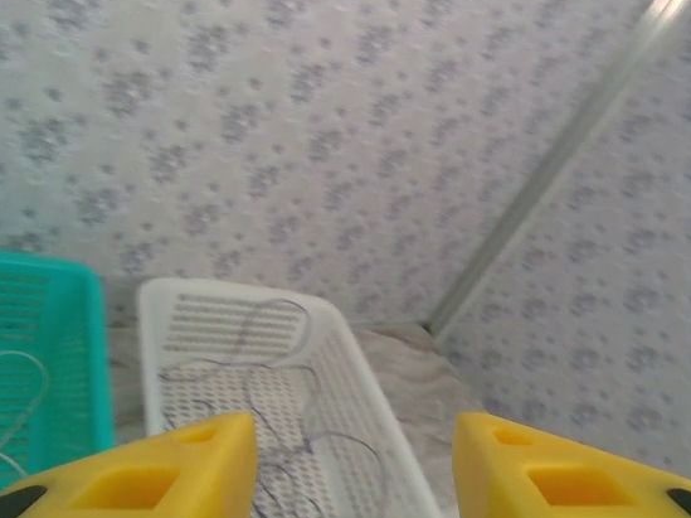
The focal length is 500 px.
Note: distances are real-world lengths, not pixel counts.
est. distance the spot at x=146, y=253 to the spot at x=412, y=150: 0.37 m
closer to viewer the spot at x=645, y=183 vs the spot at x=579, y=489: The spot at x=579, y=489
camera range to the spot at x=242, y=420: 0.09 m
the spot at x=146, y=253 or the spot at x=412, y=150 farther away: The spot at x=412, y=150
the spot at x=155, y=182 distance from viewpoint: 0.53 m
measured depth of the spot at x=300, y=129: 0.58 m
